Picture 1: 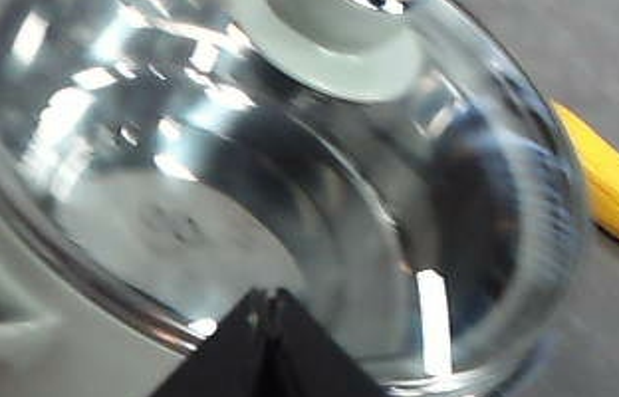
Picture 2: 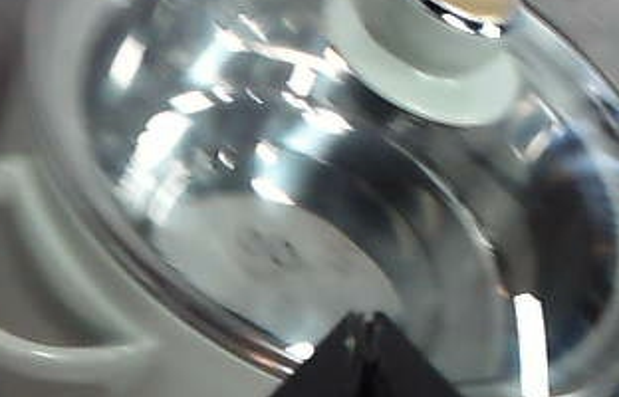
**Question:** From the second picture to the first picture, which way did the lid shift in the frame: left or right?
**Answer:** Left.

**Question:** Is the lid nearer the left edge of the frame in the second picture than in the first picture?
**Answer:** No.

